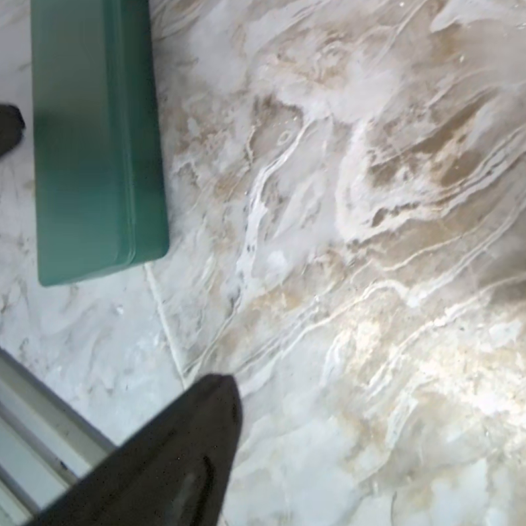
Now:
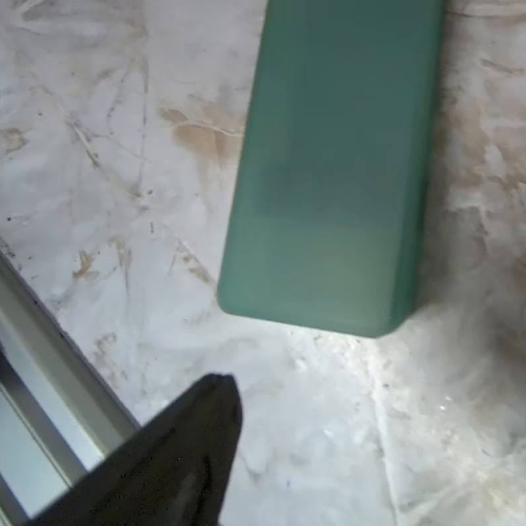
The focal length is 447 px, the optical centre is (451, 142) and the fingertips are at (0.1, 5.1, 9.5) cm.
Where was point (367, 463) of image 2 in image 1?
[162, 355]
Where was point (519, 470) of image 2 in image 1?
[238, 322]
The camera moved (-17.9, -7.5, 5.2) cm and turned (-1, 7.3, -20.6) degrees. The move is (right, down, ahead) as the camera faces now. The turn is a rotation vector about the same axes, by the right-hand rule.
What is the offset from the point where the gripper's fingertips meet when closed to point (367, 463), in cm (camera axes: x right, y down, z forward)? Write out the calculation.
Same point in image 1: (162, 355)
Lens distortion: small
With the camera's turn undone = (162, 355) rotated by (1, -7.3, 20.6) degrees = (13, 231)
Parallax in x = 13 − 367 = -354 px
Pixels from centre = 13 − 451 = -438 px
Depth = (focal length × move right − pixels from centre × move ahead) ÷ parallax = (447 × (-17.9) − (-438) × 5.2) ÷ (-354) = (-8001.3 − (-2277.6)) ÷ (-354) = -5723.7 ÷ (-354) = 16.2 cm
Right of the camera ≈ -3.1 cm
Down from the camera ≈ 10.9 cm
From the fingertips = (right, down, depth) − fingertips = (-3.1, 10.9, 16.2) − (0.1, 5.1, 9.5) = (-3.2, 5.8, 6.7) cm
Between the fingers? no
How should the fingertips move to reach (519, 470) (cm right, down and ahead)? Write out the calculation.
Same point in image 1: (238, 322)
Lens distortion: small
With the camera's turn undone = (238, 322) rotated by (1, -7.3, 20.6) degrees = (112, 224)
Parallax in x = 112 − 519 = -407 px
Pixels from centre = 112 − 451 = -339 px
Depth = (focal length × move right − pixels from centre × move ahead) ÷ parallax = (447 × (-17.9) − (-339) × 5.2) ÷ (-407) = (-8001.3 − (-1762.8)) ÷ (-407) = -6238.5 ÷ (-407) = 15.3 cm
Right of the camera ≈ 2.3 cm
Down from the camera ≈ 10.5 cm
From the fingertips = (right, down, depth) − fingertips = (2.3, 10.5, 15.3) − (0.1, 5.1, 9.5) = (2.2, 5.4, 5.8) cm
Between the fingers? no
